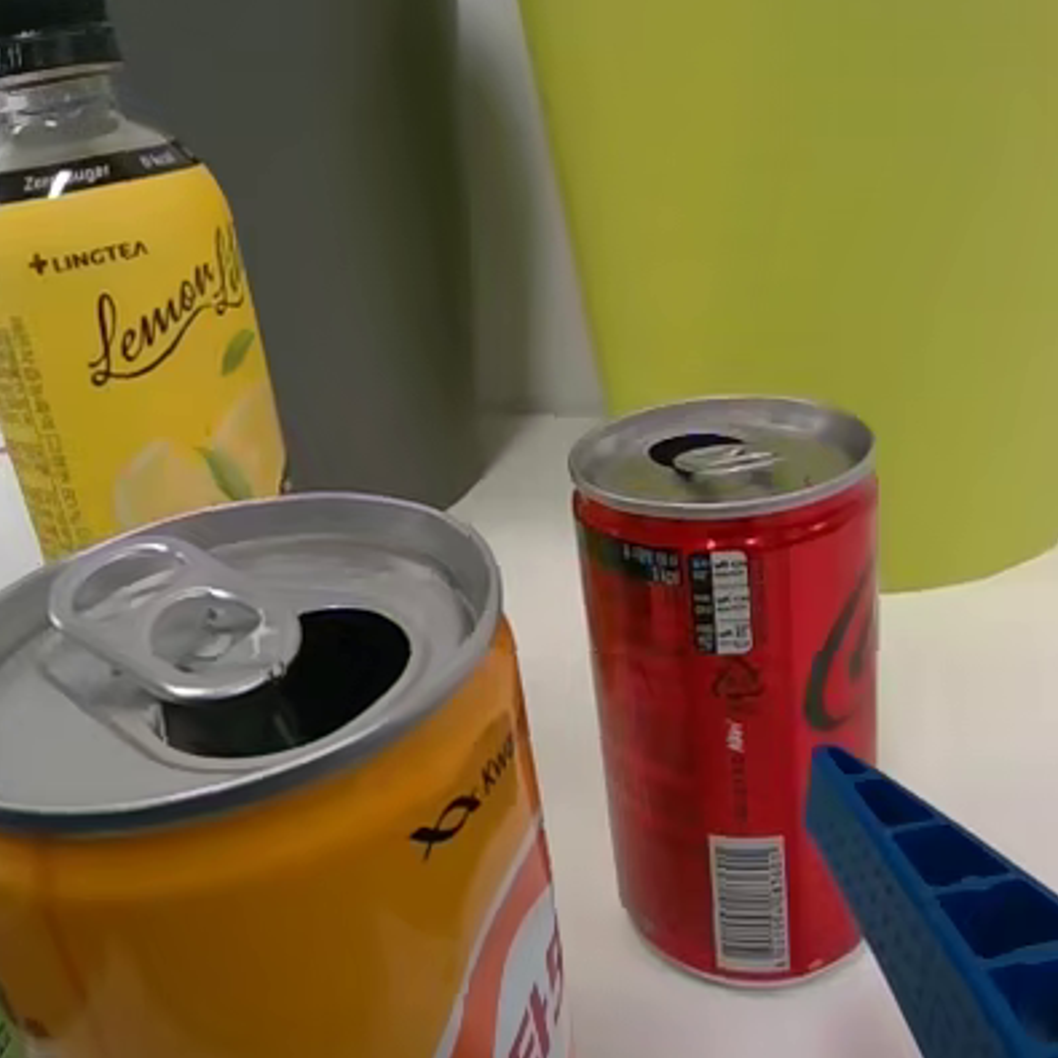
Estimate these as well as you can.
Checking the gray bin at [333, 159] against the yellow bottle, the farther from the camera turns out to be the gray bin.
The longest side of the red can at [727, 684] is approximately 11.2 cm.
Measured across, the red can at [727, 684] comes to 5.0 cm.
